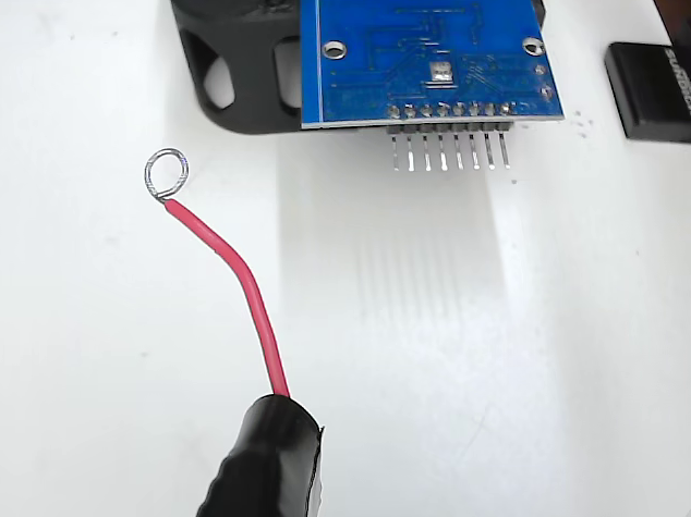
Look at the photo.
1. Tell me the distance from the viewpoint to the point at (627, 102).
12.6 inches
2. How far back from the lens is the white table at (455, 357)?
11.2 inches
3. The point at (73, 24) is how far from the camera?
14.6 inches
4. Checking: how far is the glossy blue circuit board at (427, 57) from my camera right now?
9.8 inches
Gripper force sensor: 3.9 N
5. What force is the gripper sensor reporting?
3.9 N
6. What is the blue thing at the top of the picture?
It's a circuit board with a row of metal pins along its lower edge.
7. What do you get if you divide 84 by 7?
Dividing 84 by 7 gives 12.
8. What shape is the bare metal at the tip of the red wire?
It is bent into a round loop, like a small ring.
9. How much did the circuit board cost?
Can't tell from the photo.
